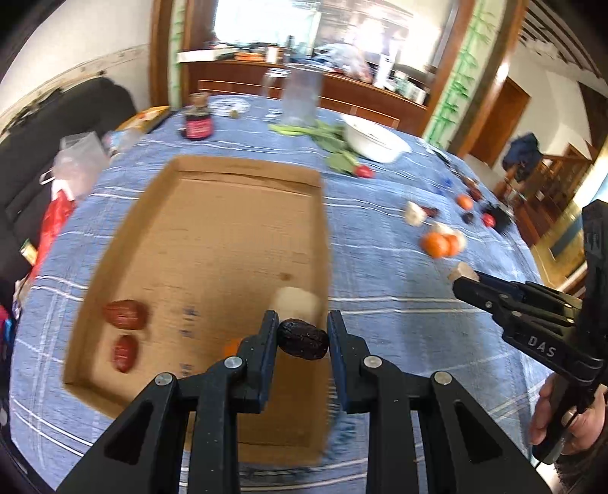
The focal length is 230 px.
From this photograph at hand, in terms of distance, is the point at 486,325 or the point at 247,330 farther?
the point at 486,325

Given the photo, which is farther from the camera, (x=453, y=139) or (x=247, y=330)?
(x=453, y=139)

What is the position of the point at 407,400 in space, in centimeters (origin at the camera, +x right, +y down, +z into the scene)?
(3.1, 4.4, 5.6)

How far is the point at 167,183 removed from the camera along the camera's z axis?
10.20 inches

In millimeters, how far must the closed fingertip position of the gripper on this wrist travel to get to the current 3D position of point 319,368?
62

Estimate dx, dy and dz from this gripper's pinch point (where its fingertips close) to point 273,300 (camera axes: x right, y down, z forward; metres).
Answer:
(-0.027, 0.005, 0.078)

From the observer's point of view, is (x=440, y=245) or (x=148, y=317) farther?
(x=440, y=245)

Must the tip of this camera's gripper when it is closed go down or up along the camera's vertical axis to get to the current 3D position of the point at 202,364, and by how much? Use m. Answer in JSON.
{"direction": "down", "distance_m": 0.051}

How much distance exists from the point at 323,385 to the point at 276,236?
16.3cm

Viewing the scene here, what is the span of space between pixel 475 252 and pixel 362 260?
0.791 feet

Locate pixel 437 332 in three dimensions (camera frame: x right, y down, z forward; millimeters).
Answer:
(151, 85, 220)

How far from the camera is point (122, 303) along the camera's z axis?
0.489 ft

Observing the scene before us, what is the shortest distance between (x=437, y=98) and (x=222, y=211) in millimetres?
1048

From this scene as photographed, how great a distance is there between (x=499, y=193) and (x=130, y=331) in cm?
355.3

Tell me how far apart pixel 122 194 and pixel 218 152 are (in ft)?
0.569

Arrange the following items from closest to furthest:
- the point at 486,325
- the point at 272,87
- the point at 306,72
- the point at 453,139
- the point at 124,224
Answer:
the point at 124,224
the point at 486,325
the point at 306,72
the point at 272,87
the point at 453,139

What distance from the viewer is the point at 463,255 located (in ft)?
1.023

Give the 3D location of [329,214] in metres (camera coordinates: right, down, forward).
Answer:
(0.034, -0.055, 0.301)

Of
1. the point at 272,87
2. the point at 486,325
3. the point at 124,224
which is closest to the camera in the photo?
the point at 124,224

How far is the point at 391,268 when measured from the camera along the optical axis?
0.263 m

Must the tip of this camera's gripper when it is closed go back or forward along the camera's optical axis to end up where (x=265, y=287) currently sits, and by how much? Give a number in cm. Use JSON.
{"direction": "forward", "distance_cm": 8.4}

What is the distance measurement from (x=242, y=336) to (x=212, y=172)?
21.7 centimetres

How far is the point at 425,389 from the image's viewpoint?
0.201 ft

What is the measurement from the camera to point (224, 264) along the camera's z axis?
0.220 m

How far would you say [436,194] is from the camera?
14.58 inches

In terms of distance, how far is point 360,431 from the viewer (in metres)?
0.147

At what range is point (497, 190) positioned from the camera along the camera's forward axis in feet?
7.339
